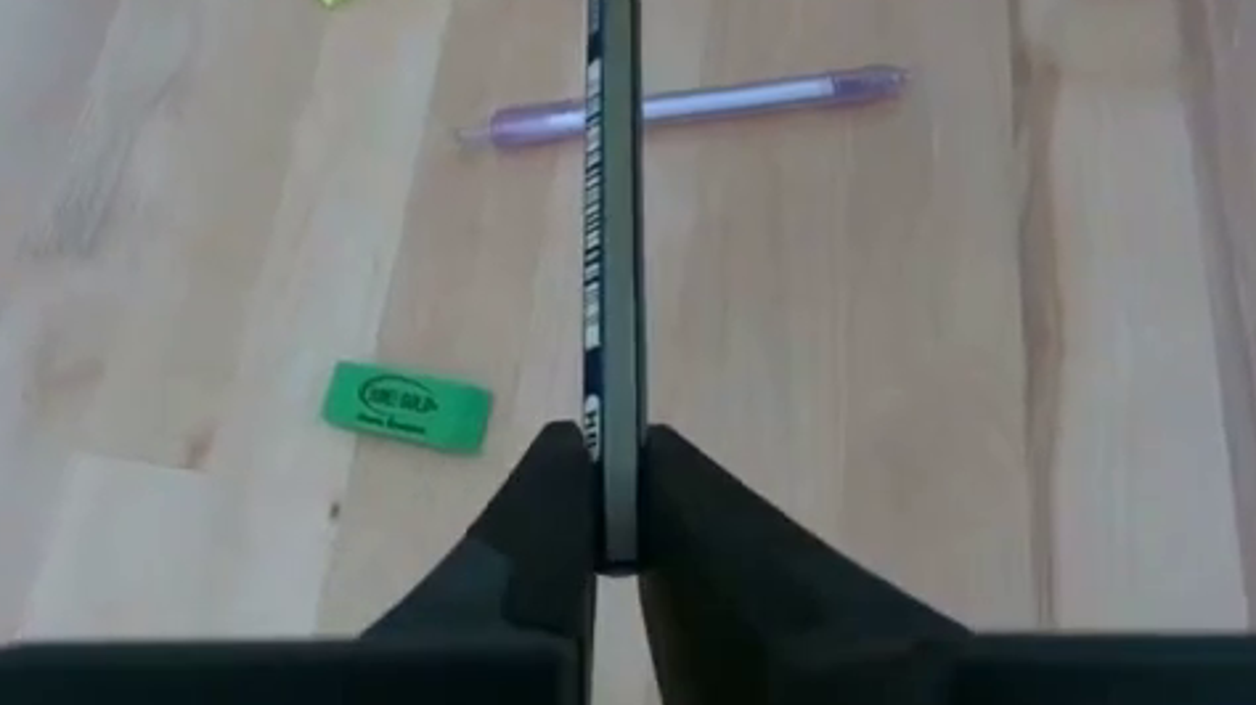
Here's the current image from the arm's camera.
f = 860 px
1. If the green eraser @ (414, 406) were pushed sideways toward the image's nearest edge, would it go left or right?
left
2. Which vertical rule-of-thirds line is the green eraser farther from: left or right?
right
